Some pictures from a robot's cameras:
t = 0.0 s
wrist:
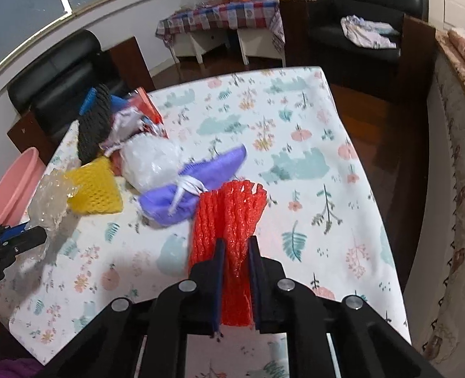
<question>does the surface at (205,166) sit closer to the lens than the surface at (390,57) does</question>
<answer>yes</answer>
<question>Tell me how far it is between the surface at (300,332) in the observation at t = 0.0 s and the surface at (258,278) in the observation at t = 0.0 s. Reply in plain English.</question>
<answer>~35 millimeters</answer>
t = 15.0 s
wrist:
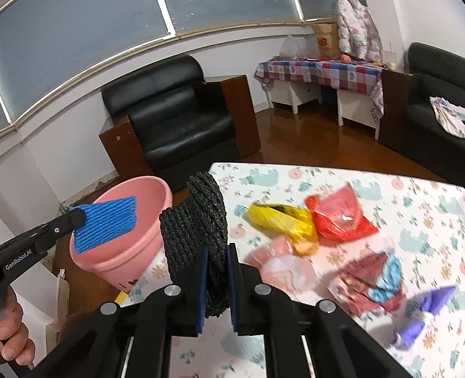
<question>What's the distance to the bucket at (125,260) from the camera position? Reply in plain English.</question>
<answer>Around 243 millimeters.</answer>
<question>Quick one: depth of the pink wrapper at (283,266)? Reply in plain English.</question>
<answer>189 millimeters from the camera.</answer>
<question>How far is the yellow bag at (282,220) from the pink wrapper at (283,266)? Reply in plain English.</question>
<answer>About 64 millimeters.</answer>
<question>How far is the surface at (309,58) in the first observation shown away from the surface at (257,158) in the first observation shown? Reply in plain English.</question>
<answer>approx 1262 millimeters</answer>
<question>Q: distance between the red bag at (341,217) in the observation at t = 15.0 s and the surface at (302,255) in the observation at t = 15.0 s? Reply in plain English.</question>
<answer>I'd say 75 millimeters.</answer>
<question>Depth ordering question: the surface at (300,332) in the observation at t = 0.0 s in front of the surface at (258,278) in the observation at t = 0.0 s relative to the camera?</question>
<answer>yes</answer>
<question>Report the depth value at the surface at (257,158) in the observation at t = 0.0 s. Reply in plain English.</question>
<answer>Roughly 219 millimeters from the viewpoint.</answer>
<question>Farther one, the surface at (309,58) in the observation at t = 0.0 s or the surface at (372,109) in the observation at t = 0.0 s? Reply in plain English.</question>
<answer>Probably the surface at (309,58) in the observation at t = 0.0 s.</answer>
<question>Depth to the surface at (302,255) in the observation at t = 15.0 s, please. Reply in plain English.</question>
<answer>Its depth is about 224 millimeters.</answer>
